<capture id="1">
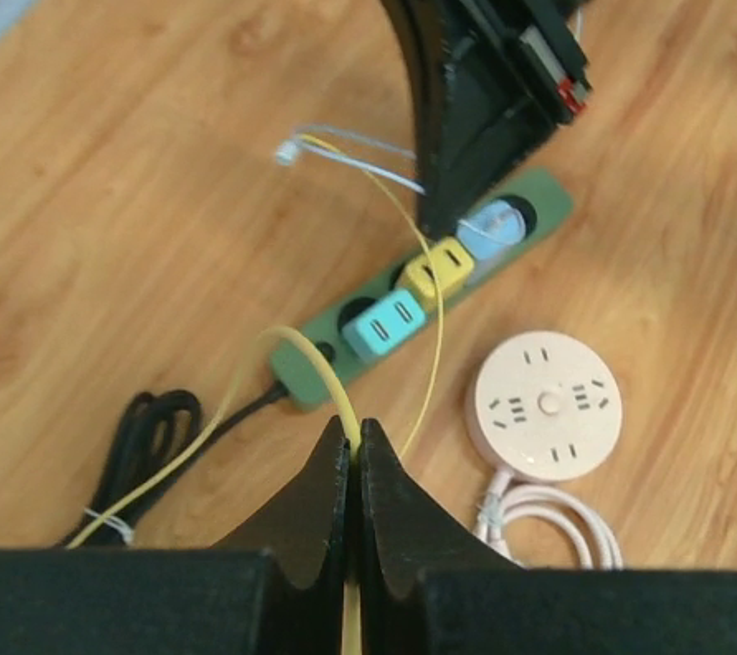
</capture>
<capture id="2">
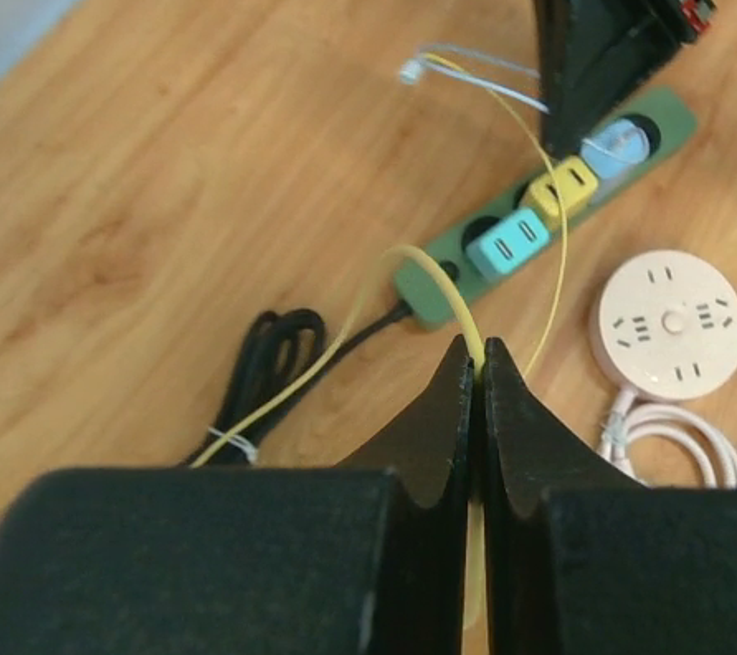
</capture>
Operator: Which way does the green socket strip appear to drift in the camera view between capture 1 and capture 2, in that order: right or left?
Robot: Right.
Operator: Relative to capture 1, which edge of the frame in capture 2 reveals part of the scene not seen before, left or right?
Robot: Left.
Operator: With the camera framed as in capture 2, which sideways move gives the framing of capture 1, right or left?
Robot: Right.
